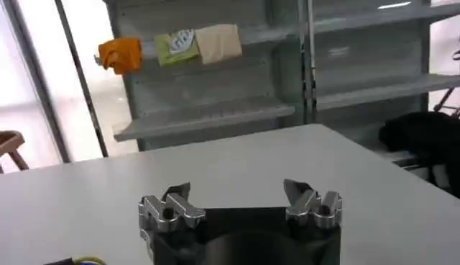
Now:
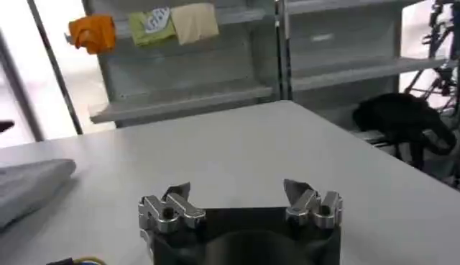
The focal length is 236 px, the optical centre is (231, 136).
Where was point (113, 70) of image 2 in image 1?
[137, 89]
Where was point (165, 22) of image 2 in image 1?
[190, 43]
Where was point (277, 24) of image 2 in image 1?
[302, 44]
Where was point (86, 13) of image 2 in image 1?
[115, 36]
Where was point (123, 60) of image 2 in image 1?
[147, 79]
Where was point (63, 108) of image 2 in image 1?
[89, 124]
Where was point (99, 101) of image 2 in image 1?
[123, 119]
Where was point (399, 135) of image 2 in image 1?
[432, 155]
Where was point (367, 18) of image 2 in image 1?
[393, 35]
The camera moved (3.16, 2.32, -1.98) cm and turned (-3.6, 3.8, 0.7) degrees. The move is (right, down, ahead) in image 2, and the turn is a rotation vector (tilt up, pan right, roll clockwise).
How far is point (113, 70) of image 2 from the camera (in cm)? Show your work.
Match in image 1: (137, 89)
Lens distortion: small
Corrected for the turn = (137, 89) rotated by (3.6, -3.8, -0.7) degrees = (116, 73)
Disparity in x = 116 - 113 = 3 px, too small to triangulate
Depth by eye ≈ 143.4 cm
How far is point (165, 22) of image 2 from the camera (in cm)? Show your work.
Match in image 1: (190, 43)
Lens distortion: small
Corrected for the turn = (190, 43) rotated by (3.6, -3.8, -0.7) degrees = (171, 25)
Disparity in x = 171 - 165 = 6 px, too small to triangulate
Depth by eye ≈ 104.4 cm
